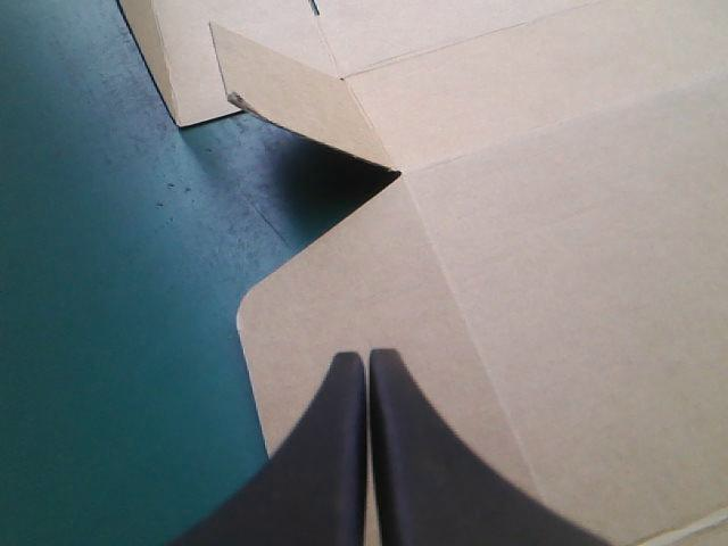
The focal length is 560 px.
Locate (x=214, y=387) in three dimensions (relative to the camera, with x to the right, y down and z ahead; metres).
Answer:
(-0.064, 0.063, 0.250)

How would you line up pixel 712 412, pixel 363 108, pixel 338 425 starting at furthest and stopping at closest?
pixel 363 108
pixel 712 412
pixel 338 425

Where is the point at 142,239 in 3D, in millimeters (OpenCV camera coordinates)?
(-112, -3, 293)

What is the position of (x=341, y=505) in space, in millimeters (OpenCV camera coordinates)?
(-2, 30, 66)

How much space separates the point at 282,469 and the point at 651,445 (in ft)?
0.66

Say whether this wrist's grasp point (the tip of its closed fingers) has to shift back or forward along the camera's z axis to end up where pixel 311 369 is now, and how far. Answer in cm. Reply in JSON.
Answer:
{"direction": "forward", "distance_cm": 12.9}

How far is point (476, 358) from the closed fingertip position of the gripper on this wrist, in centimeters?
13.7

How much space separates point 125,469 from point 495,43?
29.8 cm

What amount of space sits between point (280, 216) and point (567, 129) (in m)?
0.16

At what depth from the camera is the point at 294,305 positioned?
0.27 metres

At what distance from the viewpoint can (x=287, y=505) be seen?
0.07 metres

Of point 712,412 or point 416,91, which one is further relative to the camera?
point 416,91

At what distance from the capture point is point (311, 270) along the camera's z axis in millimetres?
274

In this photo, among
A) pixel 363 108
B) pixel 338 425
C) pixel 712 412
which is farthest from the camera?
pixel 363 108

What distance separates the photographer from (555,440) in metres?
0.23

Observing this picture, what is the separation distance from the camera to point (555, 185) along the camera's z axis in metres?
0.29

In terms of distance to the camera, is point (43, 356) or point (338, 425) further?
point (43, 356)

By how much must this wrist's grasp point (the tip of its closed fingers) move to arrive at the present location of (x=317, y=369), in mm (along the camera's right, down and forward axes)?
(-20, 24, 129)

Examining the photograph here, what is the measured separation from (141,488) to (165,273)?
0.324 feet

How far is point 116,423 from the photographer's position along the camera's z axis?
0.807 ft

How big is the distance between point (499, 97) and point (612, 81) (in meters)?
0.06

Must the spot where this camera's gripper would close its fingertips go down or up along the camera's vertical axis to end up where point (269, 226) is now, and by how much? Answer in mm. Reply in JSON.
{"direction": "up", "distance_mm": 41}

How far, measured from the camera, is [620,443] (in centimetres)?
22.5

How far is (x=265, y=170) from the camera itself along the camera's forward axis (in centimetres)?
30.8

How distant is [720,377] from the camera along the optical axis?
23.5 centimetres

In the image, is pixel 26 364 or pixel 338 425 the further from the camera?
pixel 26 364

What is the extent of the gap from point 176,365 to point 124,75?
0.20 m
